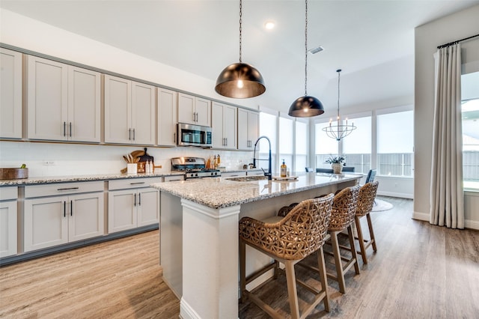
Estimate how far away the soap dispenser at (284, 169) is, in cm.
250.8
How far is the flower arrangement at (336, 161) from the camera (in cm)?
362.1
